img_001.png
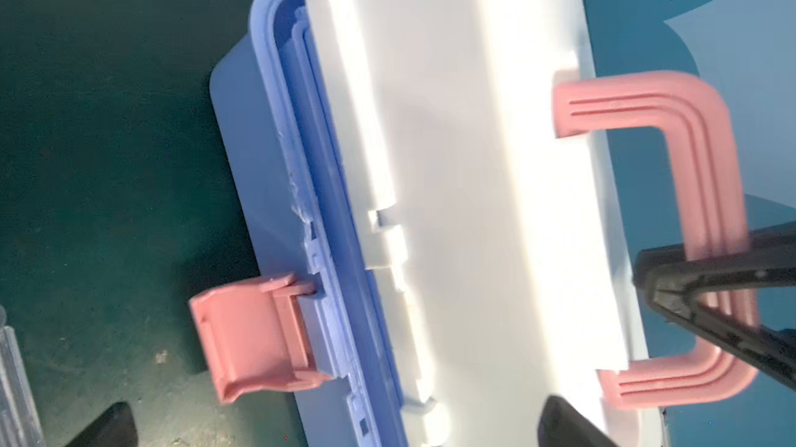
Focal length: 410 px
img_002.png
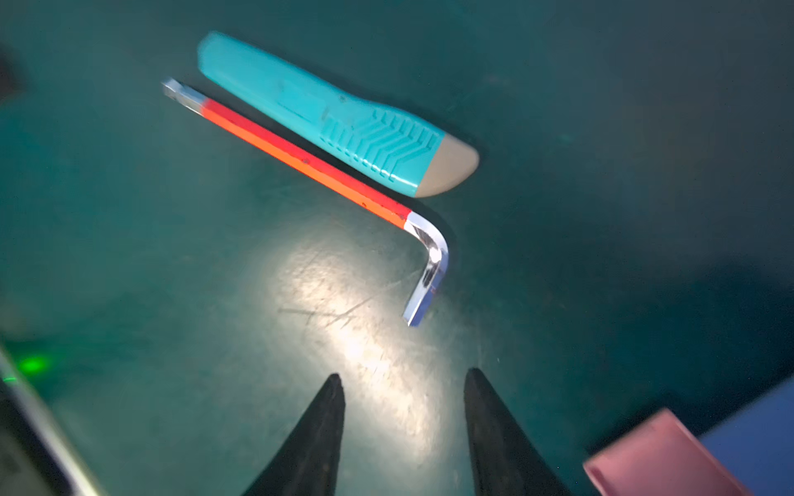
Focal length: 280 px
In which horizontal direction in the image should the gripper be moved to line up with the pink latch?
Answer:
Right.
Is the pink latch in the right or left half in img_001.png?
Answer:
Left.
